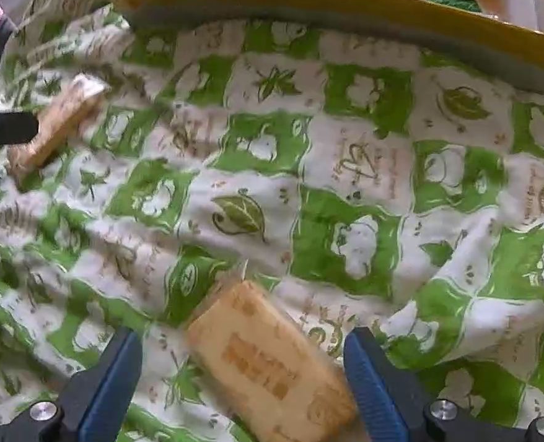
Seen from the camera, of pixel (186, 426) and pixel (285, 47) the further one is pixel (285, 47).
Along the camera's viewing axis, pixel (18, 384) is 15 centimetres out.
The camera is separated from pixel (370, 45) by 17 centimetres.
